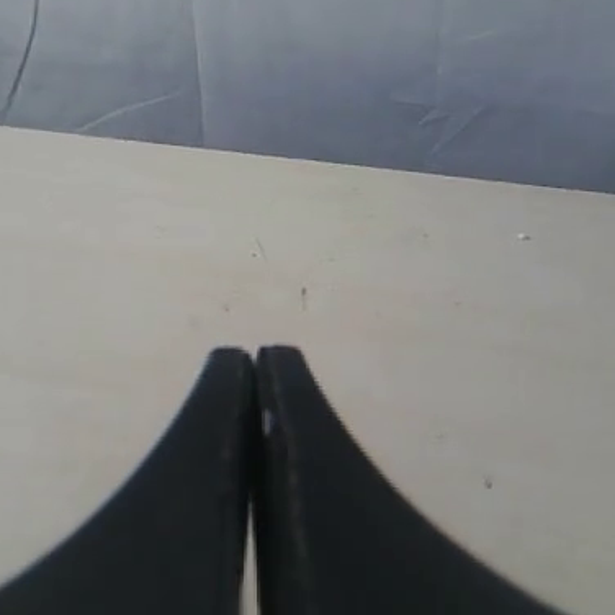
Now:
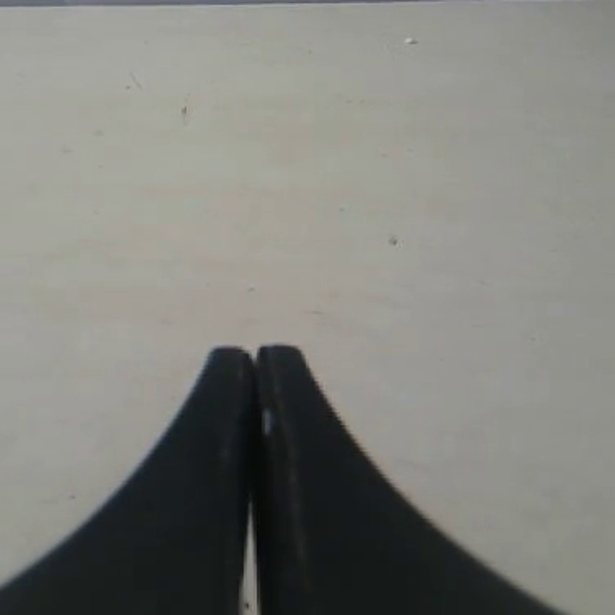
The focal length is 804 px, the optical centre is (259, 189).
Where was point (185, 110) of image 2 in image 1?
[304, 289]
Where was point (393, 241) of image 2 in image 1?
[485, 481]
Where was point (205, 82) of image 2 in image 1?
[324, 258]
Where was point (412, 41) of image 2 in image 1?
[525, 235]
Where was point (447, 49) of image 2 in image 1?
[558, 250]
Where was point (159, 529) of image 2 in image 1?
on the gripper
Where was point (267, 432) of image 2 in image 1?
on the gripper
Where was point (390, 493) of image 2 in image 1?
on the gripper
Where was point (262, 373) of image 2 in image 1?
on the gripper
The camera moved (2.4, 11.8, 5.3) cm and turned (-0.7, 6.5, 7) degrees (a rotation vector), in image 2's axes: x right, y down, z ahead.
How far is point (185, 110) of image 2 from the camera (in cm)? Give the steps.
Same point in image 1: (304, 289)
Lens distortion: small
Corrected for the turn = (304, 289) rotated by (0.7, -6.5, -7) degrees = (224, 278)
Parallax in y = 278 - 110 = 168 px
Pixels from centre = 278 - 189 = 89 px
Depth = (focal length × move down - pixels from centre × move ahead) / parallax = (804 × 11.8 - 89 × 5.3) / 168 = (9487.2 - 471.7) / 168 = 9015.5 / 168 = 53.7 cm
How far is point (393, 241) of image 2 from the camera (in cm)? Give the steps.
Same point in image 1: (485, 481)
Lens distortion: small
Corrected for the turn = (485, 481) rotated by (0.7, -6.5, -7) degrees = (421, 439)
Parallax in y = 439 - 241 = 198 px
Pixels from centre = 439 - 189 = 250 px
Depth = (focal length × move down - pixels from centre × move ahead) / parallax = (804 × 11.8 - 250 × 5.3) / 198 = (9487.2 - 1325) / 198 = 8162.2 / 198 = 41.2 cm
